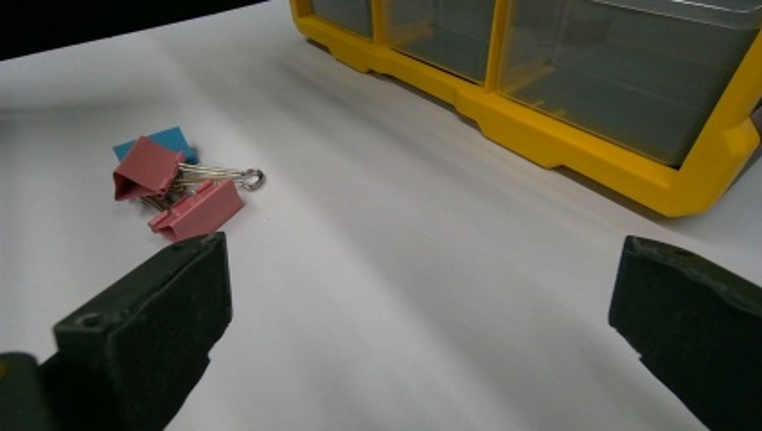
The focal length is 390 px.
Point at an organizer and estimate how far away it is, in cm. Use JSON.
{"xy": [610, 85], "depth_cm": 19.3}
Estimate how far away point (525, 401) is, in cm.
13.7
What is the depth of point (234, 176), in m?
0.244
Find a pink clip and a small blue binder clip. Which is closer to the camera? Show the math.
Pink clip: pixel (200, 212), depth: about 20.4 cm
Small blue binder clip: pixel (169, 139), depth: about 25.4 cm
Depths: 20.4 < 25.4
Answer: pink clip
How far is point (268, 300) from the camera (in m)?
0.176
